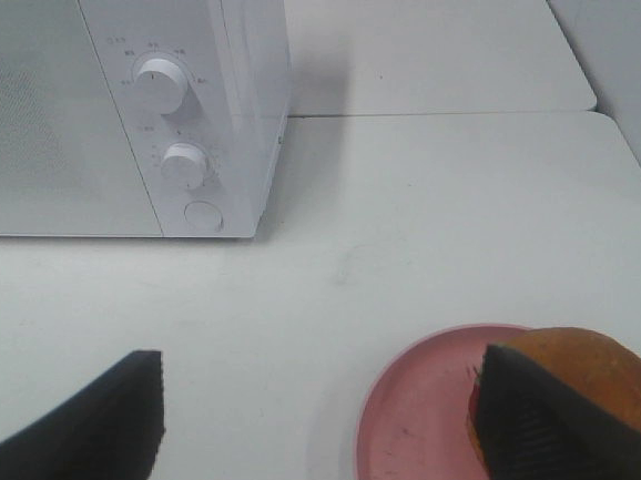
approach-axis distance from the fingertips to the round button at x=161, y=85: 328 mm
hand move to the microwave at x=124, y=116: Left: 153 mm, up: 8 mm and forward: 364 mm
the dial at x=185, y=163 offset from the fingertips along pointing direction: 356 mm
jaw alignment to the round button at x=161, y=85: Left: 111 mm and up: 35 mm
